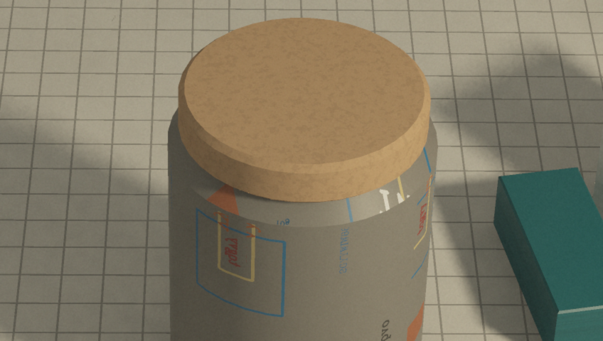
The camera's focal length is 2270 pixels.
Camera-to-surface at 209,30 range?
92.1 cm
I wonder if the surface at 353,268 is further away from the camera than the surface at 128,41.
no
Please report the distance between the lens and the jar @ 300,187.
67.3 cm
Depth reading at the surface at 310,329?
70.5 cm
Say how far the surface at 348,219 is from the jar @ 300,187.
1.9 cm
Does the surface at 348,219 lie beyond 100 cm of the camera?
no
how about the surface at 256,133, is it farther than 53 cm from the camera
yes
